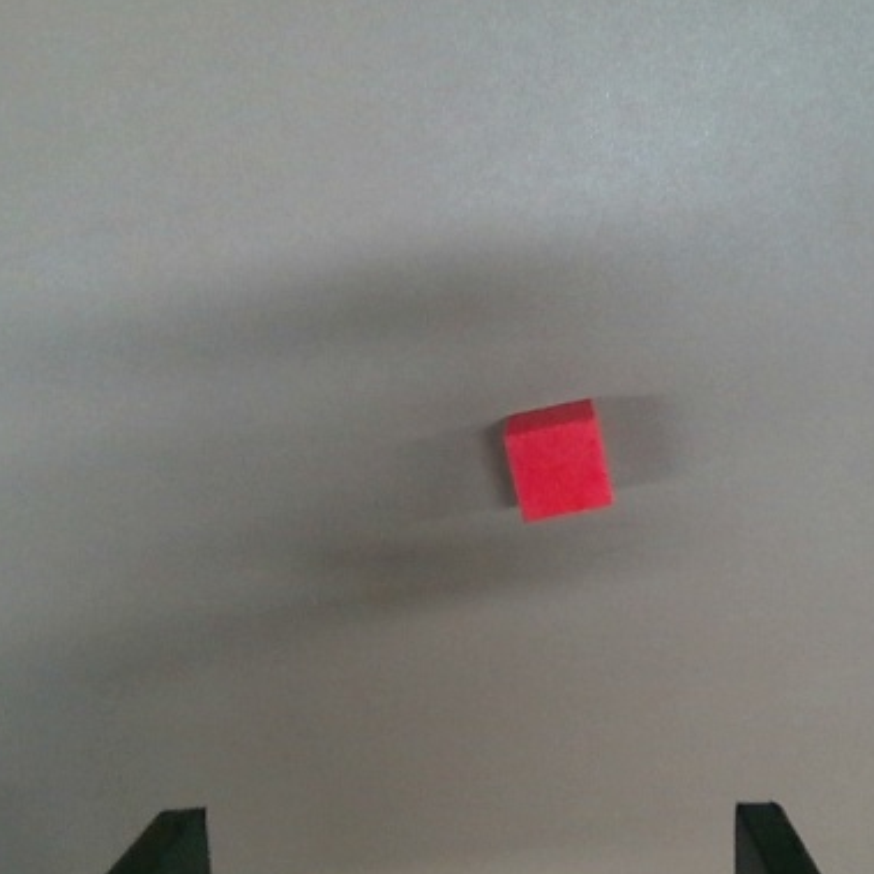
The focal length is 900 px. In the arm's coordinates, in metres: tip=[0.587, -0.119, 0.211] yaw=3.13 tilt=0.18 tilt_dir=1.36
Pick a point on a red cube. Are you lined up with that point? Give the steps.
Red cube: pixel (556, 457)
Going straight down, the gripper lands at: (517, 512)
Error right in the image ≈ 0.015 m
Error up in the image ≈ 0.021 m
Image right, in the arm's axes = (cos(yaw), sin(yaw)) = (cos(3.13), sin(3.13)) = (-1.000, 0.012)
Image up, in the arm's axes = (-sin(yaw), cos(yaw)) = (-0.012, -1.000)
Move = error right · image right + error up · image up = 0.015 · (-1.000, 0.012) + 0.021 · (-0.012, -1.000) = (-0.015, -0.021) m
Goal = tip + move = (0.587, -0.119) + (-0.015, -0.021) = (0.572, -0.140) m
Length of the move = √((-0.015)² + (-0.021)²) = 0.026 m
Lined up (within 0.02 m)? 0.026 ≥ 0.02, so no
